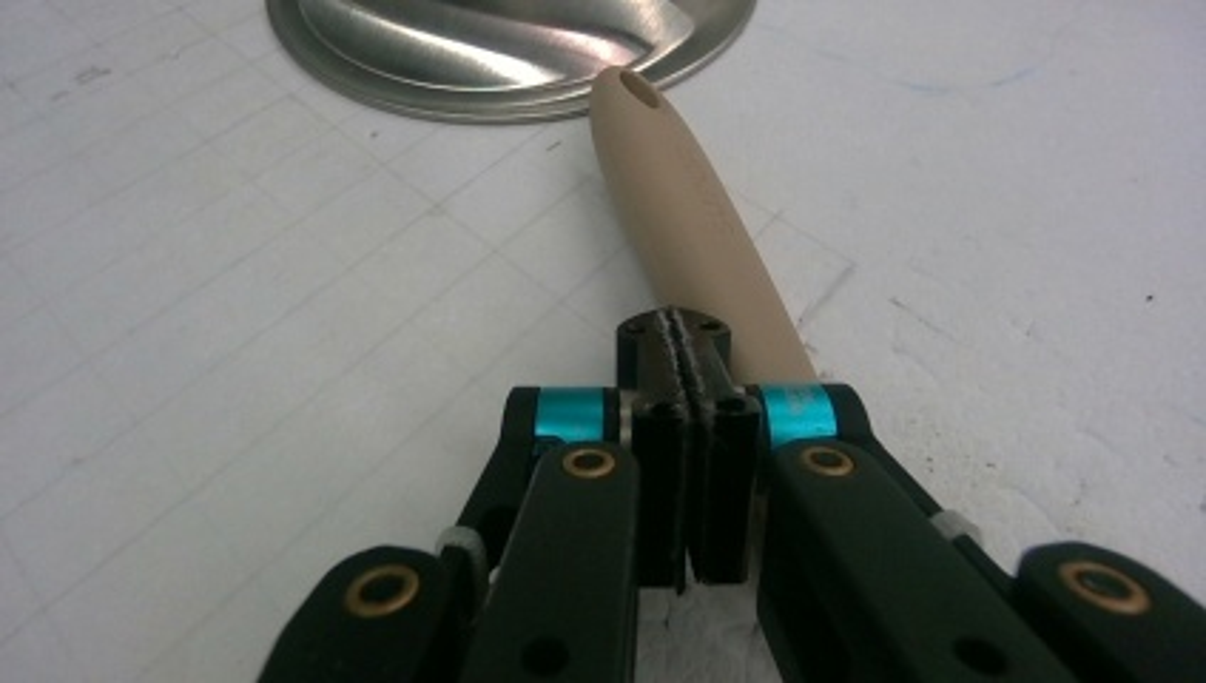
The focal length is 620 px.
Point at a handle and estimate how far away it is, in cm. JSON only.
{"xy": [681, 220], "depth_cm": 10.0}
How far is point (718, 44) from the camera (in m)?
0.164
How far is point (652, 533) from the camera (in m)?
0.074
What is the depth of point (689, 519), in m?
0.075
